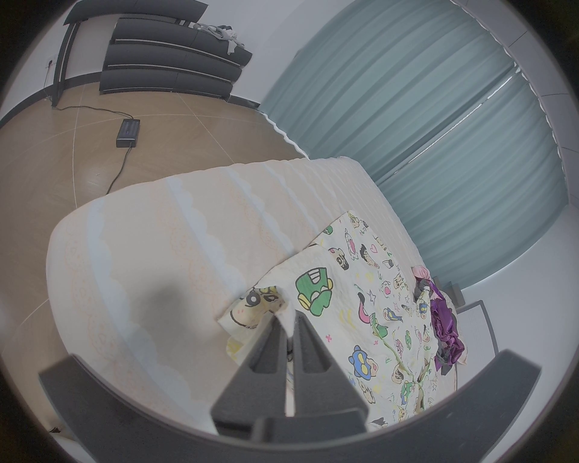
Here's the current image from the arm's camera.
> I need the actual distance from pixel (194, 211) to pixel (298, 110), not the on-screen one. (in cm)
195.6
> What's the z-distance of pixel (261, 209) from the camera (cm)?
18.0
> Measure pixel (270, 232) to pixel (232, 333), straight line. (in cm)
10.5
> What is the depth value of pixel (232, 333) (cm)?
9.1
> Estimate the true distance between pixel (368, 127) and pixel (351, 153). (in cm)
31.5
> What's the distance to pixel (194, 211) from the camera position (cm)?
12.3
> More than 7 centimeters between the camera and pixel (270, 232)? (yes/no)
Yes
